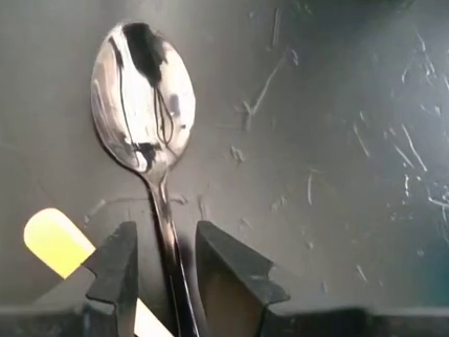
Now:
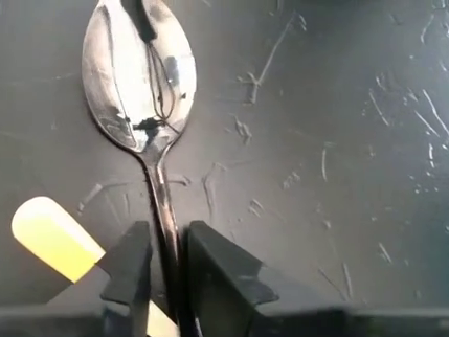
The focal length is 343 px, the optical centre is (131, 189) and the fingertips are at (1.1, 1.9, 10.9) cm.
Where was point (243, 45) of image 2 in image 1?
[240, 78]
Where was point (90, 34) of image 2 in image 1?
[101, 66]
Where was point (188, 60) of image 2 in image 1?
[189, 97]
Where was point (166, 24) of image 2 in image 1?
[171, 66]
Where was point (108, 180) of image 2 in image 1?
[112, 197]
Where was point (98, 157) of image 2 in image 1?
[104, 176]
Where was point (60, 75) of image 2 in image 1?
[70, 100]
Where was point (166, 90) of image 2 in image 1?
[168, 121]
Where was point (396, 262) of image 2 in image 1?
[371, 282]
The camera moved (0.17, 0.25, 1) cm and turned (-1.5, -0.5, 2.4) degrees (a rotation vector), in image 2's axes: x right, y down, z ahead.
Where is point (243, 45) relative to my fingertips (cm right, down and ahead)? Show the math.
Match in image 1: (240, 78)
Lens distortion: small
With the camera's turn undone = (240, 78) rotated by (1.5, 0.5, -2.4) degrees = (239, 63)
Parallax in y = 63 − 45 = 18 px
Pixels from centre = 63 − 189 = -126 px
Depth = (focal length × move down − pixels from centre × move ahead) / parallax = (343 × 0.25 − (-126) × 1) / 18 = (85.75 − (-126)) / 18 = 211.75 / 18 = 11.8 cm
Right of the camera = (x − centre x) × depth / focal length = (243 − 131) × 11.8 / 343 = 3.9 cm
Down from the camera = (y − centre y) × depth / focal length = (45 − 189) × 11.8 / 343 = -5.0 cm
From the fingertips = (right, down, depth) − fingertips = (3.9, -5.0, 11.8) − (1.1, 1.9, 10.9) = (2.8, -6.9, 0.9) cm
Would closing now pinch that exact spot? no
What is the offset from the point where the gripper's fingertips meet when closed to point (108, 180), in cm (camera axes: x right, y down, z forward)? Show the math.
Match in image 1: (112, 197)
Lens distortion: small
With the camera's turn undone = (112, 197) rotated by (1.5, 0.5, -2.4) degrees = (115, 189)
Parallax in y = 189 − 180 = 9 px, too small to triangulate
Depth ≈ 10.4 cm
Right of the camera = (x − centre x) × depth / focal length = (108 − 131) × 10.4 / 343 = -0.7 cm
Down from the camera = (y − centre y) × depth / focal length = (180 − 189) × 10.4 / 343 = -0.3 cm
From the fingertips = (right, down, depth) − fingertips = (-0.7, -0.3, 10.4) − (1.1, 1.9, 10.9) = (-1.8, -2.2, -0.5) cm
Would closing now pinch that exact spot? no
